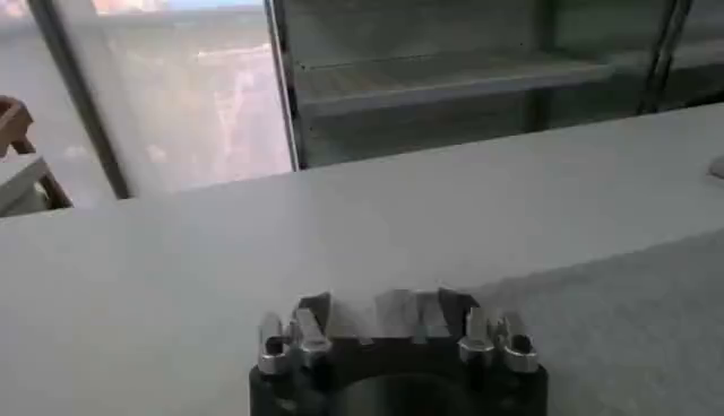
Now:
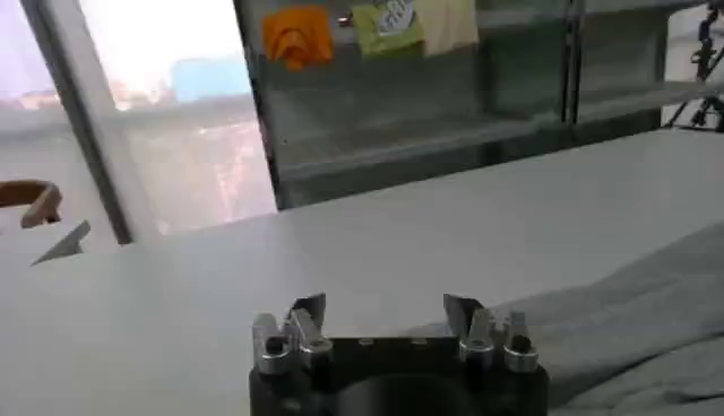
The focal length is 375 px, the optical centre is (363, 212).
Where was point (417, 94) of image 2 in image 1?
[465, 19]
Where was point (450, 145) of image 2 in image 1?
[508, 86]
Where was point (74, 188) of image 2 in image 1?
[50, 108]
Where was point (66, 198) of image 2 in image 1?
[37, 121]
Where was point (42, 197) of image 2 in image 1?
[4, 117]
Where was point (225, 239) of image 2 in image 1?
[241, 210]
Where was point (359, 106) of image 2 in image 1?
[393, 30]
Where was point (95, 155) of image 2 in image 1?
[73, 69]
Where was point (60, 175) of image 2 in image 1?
[31, 91]
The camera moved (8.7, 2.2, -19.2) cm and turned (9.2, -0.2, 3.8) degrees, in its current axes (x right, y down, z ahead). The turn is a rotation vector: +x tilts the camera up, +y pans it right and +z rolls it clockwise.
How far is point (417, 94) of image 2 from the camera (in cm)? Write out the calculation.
In image 1: (465, 19)
Lens distortion: small
Corrected for the turn = (465, 19) rotated by (-9.2, 0.2, -3.8) degrees = (449, 84)
Parallax in x = 449 - 417 = 32 px
Pixels from centre = 449 - 363 = 86 px
Depth = (focal length · move right - pixels from centre · move ahead) / parallax = (375 · 8.7 - 86 · (-19.2)) / 32 = (3262.5 - (-1651.2)) / 32 = 4913.7 / 32 = 153.6 cm
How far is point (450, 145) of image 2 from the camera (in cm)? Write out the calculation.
In image 1: (508, 86)
Lens distortion: small
Corrected for the turn = (508, 86) rotated by (-9.2, 0.2, -3.8) degrees = (497, 141)
Parallax in x = 497 - 450 = 47 px
Pixels from centre = 497 - 363 = 134 px
Depth = (focal length · move right - pixels from centre · move ahead) / parallax = (375 · 8.7 - 134 · (-19.2)) / 47 = (3262.5 - (-2572.8)) / 47 = 5835.3 / 47 = 124.2 cm
